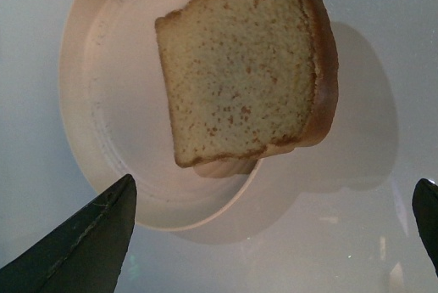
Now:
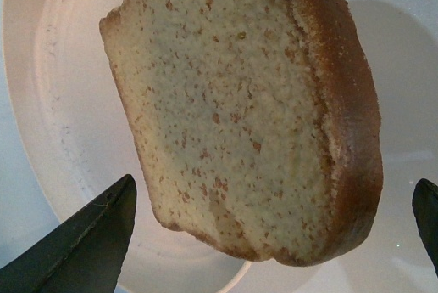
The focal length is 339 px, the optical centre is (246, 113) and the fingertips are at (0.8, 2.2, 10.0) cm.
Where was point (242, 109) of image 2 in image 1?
[268, 60]
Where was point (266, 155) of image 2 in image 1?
[280, 82]
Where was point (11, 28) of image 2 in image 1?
[73, 20]
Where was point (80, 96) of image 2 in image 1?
[117, 77]
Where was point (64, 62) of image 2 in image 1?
[108, 51]
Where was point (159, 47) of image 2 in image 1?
[211, 32]
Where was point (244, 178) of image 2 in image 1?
[263, 101]
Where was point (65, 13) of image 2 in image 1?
[118, 14]
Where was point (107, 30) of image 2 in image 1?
[163, 25]
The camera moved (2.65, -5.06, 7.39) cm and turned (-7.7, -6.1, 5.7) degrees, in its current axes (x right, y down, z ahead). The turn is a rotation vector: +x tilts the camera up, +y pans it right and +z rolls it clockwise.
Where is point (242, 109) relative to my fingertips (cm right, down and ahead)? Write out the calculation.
In image 1: (268, 60)
Lens distortion: small
Without the rotation = (268, 60) rotated by (7.7, 6.1, -5.7) degrees = (298, 7)
Disparity in y = 7 − 109 = -102 px
Pixels from centre = 7 − 113 = -106 px
Depth = (focal length × move down − pixels from centre × move ahead) ÷ disparity = (339 × (-5.06) − (-106) × 7.39) ÷ (-102) = (-1715.34 − (-783.34)) ÷ (-102) = -932 ÷ (-102) = 9.1 cm
Right of the camera = (x − centre x) × depth ÷ focal length = (242 − 246) × 9.1 ÷ 339 = -0.1 cm
Down from the camera = (y − centre y) × depth ÷ focal length = (109 − 113) × 9.1 ÷ 339 = -0.1 cm
Offset = (right, down, depth) − fingertips = (-0.1, -0.1, 9.1) − (0.8, 2.2, 10.0) = (-0.9, -2.3, -0.9) cm
If I closed now, would that point be between the fingertips? no
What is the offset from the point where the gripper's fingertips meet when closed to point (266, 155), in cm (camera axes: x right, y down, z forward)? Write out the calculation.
In image 1: (280, 82)
Lens distortion: small
Without the rotation = (280, 82) rotated by (7.7, 6.1, -5.7) degrees = (312, 29)
Disparity in y = 29 − 155 = -126 px
Pixels from centre = 29 − 113 = -84 px
Depth = (focal length × move down − pixels from centre × move ahead) ÷ disparity = (339 × (-5.06) − (-84) × 7.39) ÷ (-126) = (-1715.34 − (-620.76)) ÷ (-126) = -1094.58 ÷ (-126) = 8.7 cm
Right of the camera = (x − centre x) × depth ÷ focal length = (266 − 246) × 8.7 ÷ 339 = 0.5 cm
Down from the camera = (y − centre y) × depth ÷ focal length = (155 − 113) × 8.7 ÷ 339 = 1.1 cm
Offset = (right, down, depth) − fingertips = (0.5, 1.1, 8.7) − (0.8, 2.2, 10.0) = (-0.3, -1.1, -1.3) cm
If I closed now, would that point be between the fingertips? maybe
